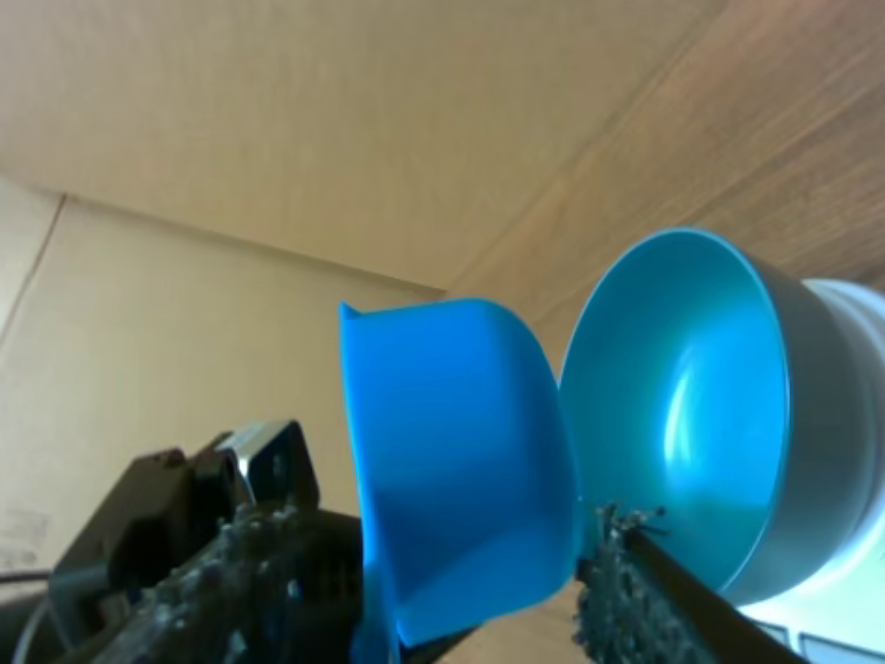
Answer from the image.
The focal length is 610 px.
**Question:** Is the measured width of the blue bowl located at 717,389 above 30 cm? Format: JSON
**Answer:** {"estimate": false}

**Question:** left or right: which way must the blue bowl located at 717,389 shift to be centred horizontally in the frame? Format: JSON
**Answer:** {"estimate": "left"}

